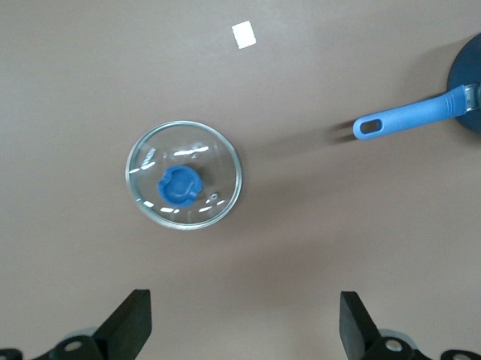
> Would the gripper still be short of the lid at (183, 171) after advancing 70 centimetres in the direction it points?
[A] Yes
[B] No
[B]
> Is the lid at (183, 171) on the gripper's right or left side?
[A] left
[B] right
[A]
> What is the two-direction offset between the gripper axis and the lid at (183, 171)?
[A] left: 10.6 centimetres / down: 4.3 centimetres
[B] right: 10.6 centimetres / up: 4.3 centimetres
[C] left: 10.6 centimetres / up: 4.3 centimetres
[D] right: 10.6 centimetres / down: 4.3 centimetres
[C]
